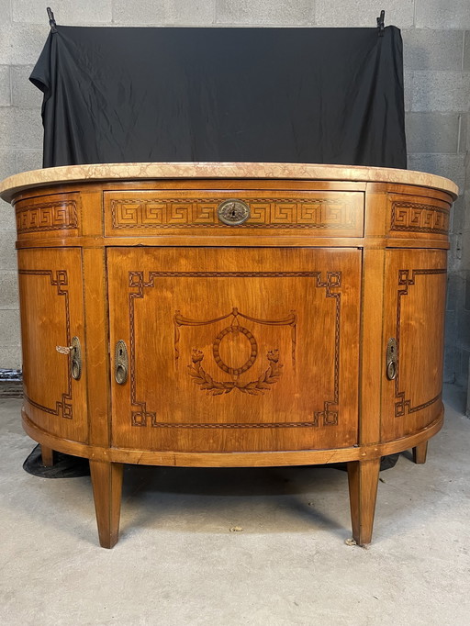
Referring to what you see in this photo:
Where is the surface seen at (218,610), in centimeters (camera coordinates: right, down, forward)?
(-4, 66, 111)

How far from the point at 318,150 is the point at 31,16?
172 centimetres

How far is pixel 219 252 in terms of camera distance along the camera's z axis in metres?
1.22

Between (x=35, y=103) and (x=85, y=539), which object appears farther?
(x=35, y=103)

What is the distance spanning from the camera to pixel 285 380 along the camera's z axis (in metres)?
1.27

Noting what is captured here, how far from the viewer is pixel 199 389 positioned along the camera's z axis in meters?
1.27

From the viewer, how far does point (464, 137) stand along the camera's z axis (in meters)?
2.83

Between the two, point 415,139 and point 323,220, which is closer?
point 323,220

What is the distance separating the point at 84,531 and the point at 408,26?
292cm

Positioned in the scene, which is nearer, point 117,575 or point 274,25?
point 117,575

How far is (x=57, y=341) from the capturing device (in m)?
1.36

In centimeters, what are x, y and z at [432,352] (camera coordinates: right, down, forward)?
(58, 12, 146)

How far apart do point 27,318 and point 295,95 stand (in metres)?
1.77

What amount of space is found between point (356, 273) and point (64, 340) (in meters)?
0.79

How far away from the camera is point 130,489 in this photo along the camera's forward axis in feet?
5.50

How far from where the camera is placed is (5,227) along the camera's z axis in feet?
9.30

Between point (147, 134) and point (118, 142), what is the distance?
0.15 metres

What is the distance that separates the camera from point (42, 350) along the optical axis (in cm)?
142

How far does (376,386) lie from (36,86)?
2.39 m

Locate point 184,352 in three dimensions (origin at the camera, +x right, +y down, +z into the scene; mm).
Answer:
(-127, 101, 1262)

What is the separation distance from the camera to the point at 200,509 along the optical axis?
5.07 ft
